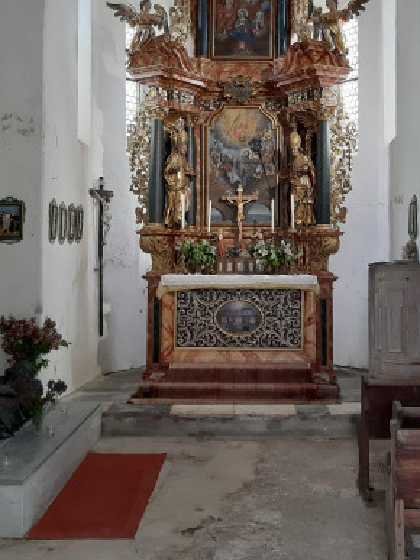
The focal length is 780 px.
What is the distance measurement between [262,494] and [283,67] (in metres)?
6.29

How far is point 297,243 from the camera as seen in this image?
10.4 m

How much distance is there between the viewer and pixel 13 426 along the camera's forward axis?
6348mm

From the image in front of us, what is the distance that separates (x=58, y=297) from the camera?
28.9ft

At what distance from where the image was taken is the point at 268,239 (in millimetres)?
10552

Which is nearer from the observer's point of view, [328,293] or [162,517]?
[162,517]

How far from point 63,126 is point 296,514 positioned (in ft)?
17.5

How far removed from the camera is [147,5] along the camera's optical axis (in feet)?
33.5

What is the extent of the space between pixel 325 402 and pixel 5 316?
11.6 feet

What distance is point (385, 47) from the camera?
432 inches

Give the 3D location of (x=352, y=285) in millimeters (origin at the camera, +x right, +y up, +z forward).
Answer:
(2158, -83, 11693)

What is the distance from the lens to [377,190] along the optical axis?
11481 mm

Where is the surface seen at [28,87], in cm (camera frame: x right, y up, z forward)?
(-189, 201, 805)

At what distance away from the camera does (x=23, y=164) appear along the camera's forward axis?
8.08 meters

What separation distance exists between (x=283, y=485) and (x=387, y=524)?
1.61 m

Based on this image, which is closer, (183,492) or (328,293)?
(183,492)

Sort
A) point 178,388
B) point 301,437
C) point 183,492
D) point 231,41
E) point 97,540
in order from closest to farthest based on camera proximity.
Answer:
point 97,540, point 183,492, point 301,437, point 178,388, point 231,41

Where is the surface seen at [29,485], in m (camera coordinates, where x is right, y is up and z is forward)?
(-1.15, -1.31, 5.19)

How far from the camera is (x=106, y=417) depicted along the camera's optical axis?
313 inches

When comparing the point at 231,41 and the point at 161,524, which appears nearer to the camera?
the point at 161,524

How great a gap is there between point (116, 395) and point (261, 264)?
2.44 meters

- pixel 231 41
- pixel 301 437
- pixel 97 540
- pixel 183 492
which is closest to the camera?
pixel 97 540

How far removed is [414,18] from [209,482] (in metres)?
5.55
